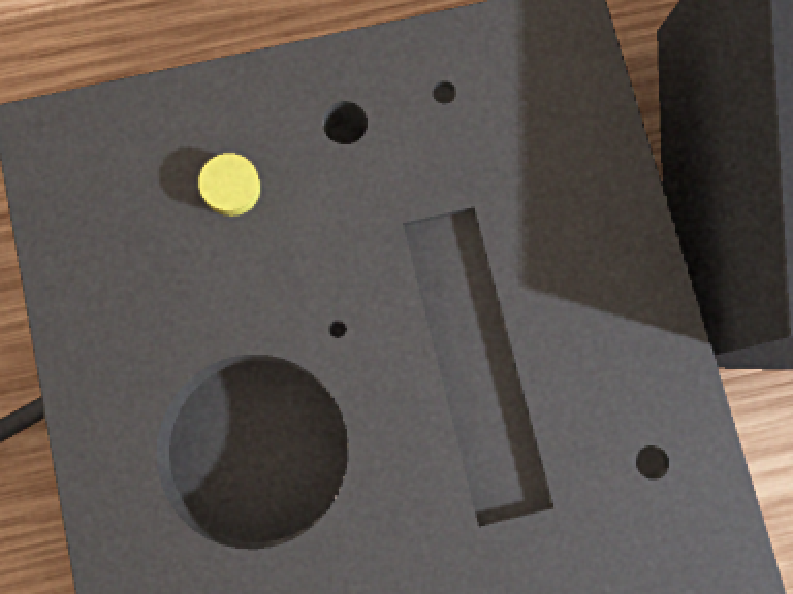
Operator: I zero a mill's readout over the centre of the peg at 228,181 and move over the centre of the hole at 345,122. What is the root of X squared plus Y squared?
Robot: approximately 3 cm
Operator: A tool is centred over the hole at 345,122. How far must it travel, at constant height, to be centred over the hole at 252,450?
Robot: approximately 9 cm
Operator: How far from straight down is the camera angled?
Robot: approximately 10°
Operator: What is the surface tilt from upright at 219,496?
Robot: approximately 90°
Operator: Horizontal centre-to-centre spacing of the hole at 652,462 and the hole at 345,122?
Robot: approximately 12 cm
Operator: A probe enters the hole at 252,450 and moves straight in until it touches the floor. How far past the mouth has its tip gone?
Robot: approximately 2 cm
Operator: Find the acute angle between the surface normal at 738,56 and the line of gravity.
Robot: approximately 90°
